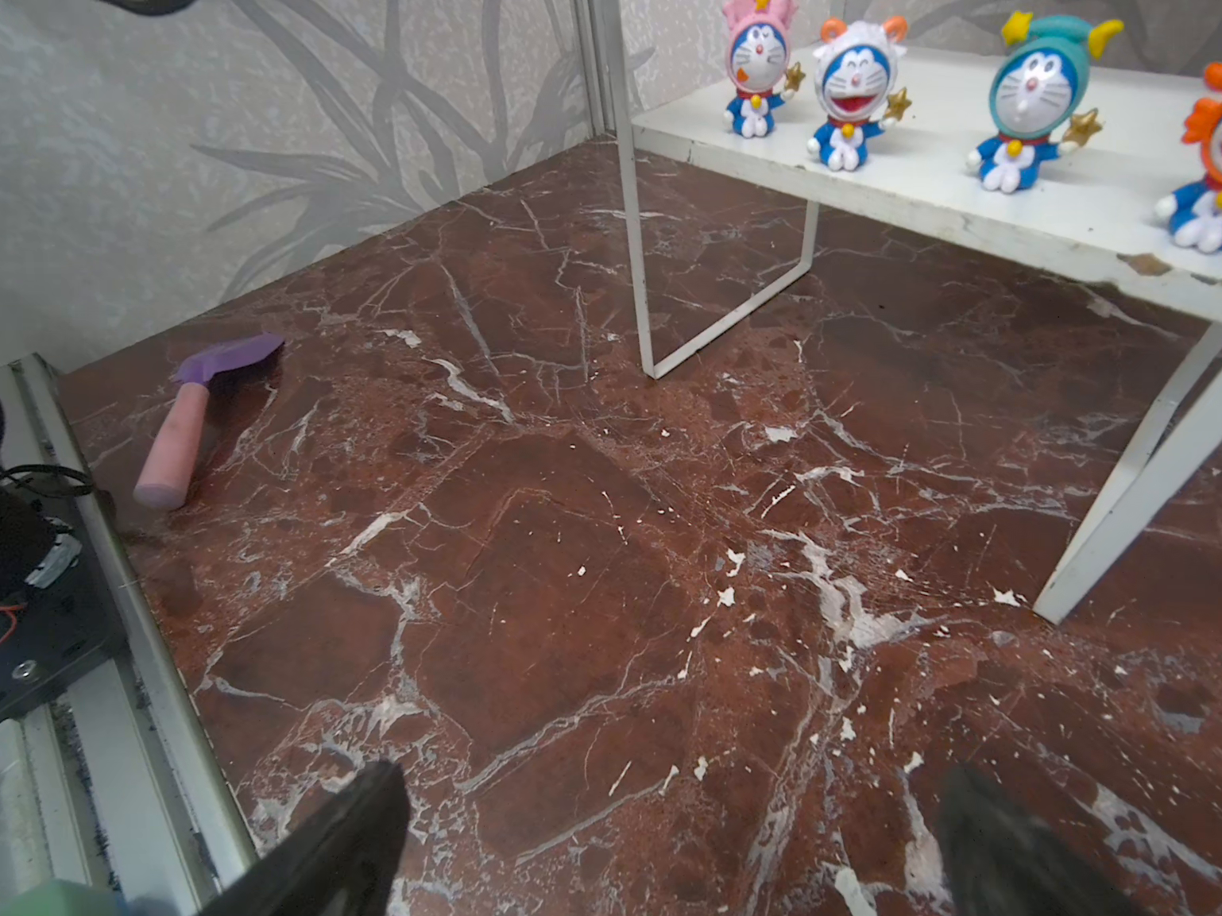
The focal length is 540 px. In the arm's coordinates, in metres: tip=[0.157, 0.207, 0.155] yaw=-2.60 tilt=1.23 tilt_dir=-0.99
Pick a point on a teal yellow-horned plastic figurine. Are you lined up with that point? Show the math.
Teal yellow-horned plastic figurine: at (1046, 71)
Going straight down, the gripper lands at: (699, 913)
Gap right in the image ~ 0.135 m
Gap up in the image ~ 0.185 m
Image right, in the arm's axes = (cos(yaw), sin(yaw)) = (cos(-2.60), sin(-2.60)) = (-0.857, -0.516)
Image up, in the arm's axes = (-sin(yaw), cos(yaw)) = (0.516, -0.857)
Move = gap right * image right + gap up * image up = 0.135 * (-0.857, -0.516) + 0.185 * (0.516, -0.857) = (-0.020, -0.228) m
New position = tip + move = (0.157, 0.207) + (-0.020, -0.228) = (0.137, -0.021) m
Length of the move = sqrt((-0.020)**2 + (-0.228)**2) = 0.229 m
Lined up (within 0.02 m)? 0.229 >= 0.02, so no
